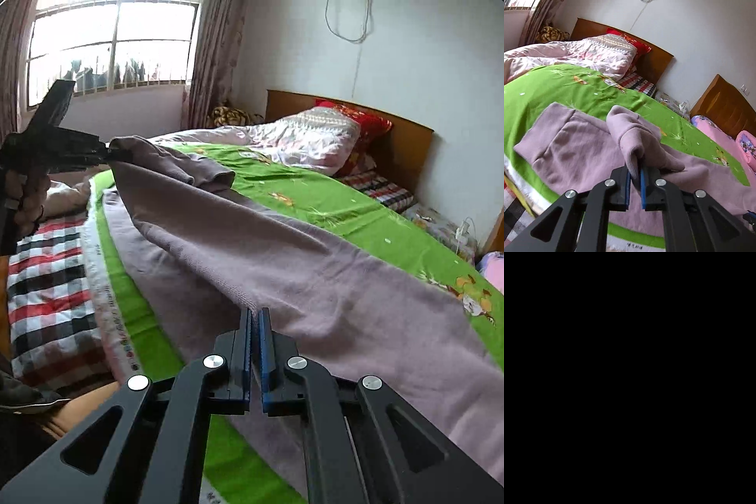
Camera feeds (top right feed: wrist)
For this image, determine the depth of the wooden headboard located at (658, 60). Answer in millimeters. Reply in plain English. Along the camera's viewing axis, the wooden headboard located at (658, 60) is 1449 mm out.
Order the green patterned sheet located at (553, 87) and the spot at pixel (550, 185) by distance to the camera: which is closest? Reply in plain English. Between the green patterned sheet located at (553, 87) and the spot at pixel (550, 185), the lens is nearest to the spot at pixel (550, 185).
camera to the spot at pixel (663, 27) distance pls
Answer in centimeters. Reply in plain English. Looking through the camera, the spot at pixel (663, 27) is about 124.4 cm away.
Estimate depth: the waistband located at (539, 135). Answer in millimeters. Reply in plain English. Along the camera's viewing axis, the waistband located at (539, 135) is 177 mm out.
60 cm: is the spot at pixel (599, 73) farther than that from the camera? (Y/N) N
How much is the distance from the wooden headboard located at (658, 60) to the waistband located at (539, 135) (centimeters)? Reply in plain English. Going straight from the wooden headboard located at (658, 60) to the waistband located at (539, 135) covers 160.8 cm.
